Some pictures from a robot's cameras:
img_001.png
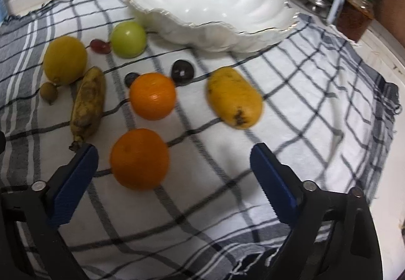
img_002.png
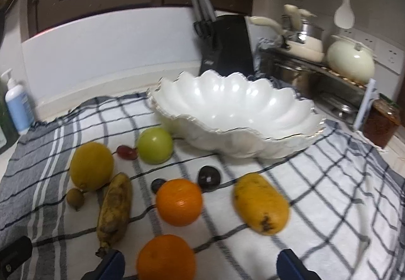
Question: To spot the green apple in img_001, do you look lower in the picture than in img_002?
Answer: No.

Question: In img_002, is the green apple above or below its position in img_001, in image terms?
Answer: Below.

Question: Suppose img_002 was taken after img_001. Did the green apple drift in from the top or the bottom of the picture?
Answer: The top.

